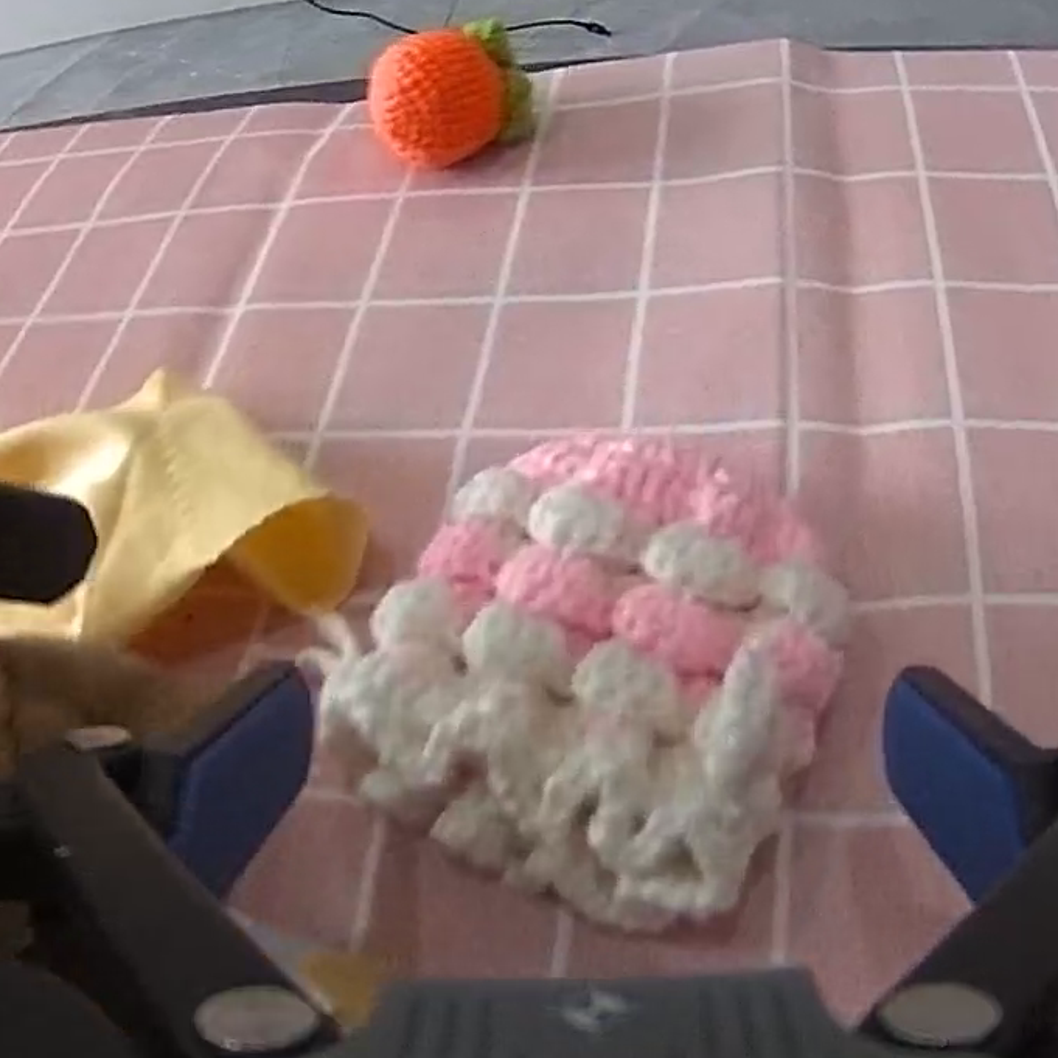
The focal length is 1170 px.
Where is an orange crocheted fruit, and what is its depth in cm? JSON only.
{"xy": [441, 101], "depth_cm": 32.7}
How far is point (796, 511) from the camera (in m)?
0.249
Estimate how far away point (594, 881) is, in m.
0.187
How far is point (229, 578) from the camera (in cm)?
24.2
